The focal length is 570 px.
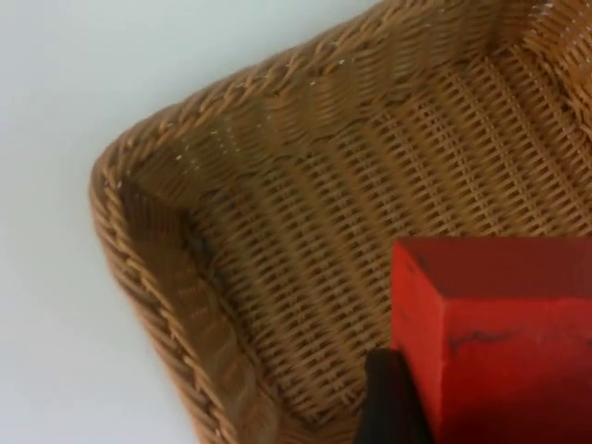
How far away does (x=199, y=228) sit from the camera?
0.980 ft

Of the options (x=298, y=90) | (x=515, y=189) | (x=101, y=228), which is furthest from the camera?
(x=515, y=189)

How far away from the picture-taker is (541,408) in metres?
0.086

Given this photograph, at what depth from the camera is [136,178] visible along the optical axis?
25.7 cm

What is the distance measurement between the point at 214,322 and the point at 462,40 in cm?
20.3

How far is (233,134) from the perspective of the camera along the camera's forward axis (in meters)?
0.279

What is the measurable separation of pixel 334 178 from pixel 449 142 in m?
0.069

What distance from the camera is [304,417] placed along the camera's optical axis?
88 mm

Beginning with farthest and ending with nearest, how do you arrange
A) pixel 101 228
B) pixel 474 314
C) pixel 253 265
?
pixel 253 265 > pixel 101 228 > pixel 474 314

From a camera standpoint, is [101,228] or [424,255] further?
[101,228]

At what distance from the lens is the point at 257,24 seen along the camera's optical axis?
333 millimetres

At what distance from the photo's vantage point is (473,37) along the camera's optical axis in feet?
1.046

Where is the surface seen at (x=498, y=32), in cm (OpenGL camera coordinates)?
(11.3, 11.3, -32.5)

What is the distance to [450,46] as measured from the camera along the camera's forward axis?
0.314 m

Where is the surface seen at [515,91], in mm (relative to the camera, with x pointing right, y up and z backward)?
(125, 82, -331)

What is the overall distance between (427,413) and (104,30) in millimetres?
304

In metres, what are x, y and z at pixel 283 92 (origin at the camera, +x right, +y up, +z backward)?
(-0.008, 0.066, -0.270)

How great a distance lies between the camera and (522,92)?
33.1cm

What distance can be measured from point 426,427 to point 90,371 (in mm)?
244

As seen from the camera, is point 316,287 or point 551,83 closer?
point 316,287

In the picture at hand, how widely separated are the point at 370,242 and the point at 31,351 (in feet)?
0.606

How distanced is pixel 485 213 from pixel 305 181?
10.2 cm

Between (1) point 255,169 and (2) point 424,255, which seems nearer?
(2) point 424,255
